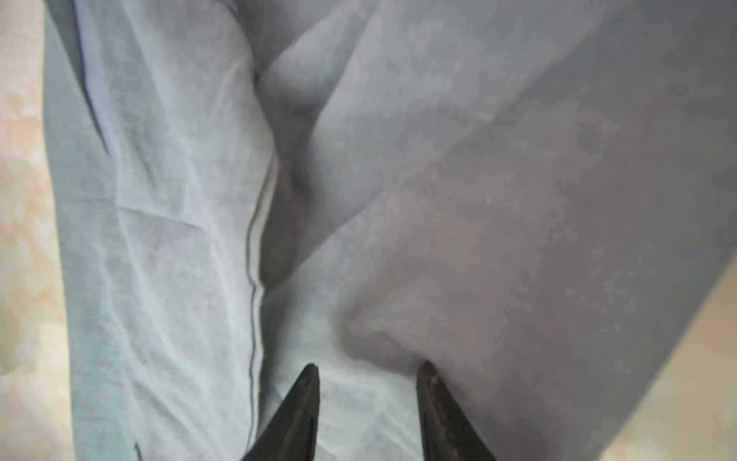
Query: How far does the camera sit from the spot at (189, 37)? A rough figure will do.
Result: About 9 cm from the camera.
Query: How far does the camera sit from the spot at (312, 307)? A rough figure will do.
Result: About 10 cm from the camera.
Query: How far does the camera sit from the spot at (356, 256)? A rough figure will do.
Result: About 9 cm from the camera.
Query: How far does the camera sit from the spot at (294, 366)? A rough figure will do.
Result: About 11 cm from the camera.
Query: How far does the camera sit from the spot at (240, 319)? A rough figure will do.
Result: About 11 cm from the camera.
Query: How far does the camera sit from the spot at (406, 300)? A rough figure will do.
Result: About 9 cm from the camera.
